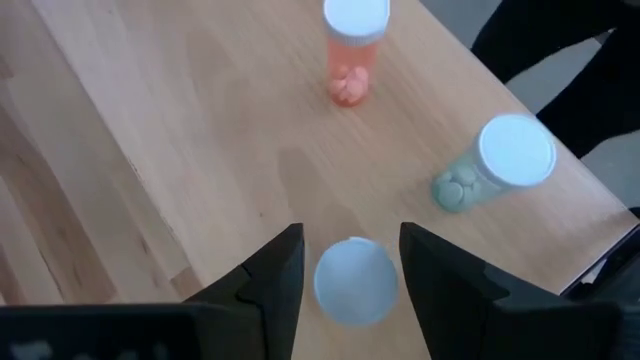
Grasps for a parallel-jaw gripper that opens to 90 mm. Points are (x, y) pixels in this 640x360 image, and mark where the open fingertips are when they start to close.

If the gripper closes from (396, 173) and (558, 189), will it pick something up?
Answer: Yes

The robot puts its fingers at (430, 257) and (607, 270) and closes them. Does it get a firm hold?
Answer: No

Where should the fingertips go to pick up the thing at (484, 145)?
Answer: [[444, 126], [511, 223]]

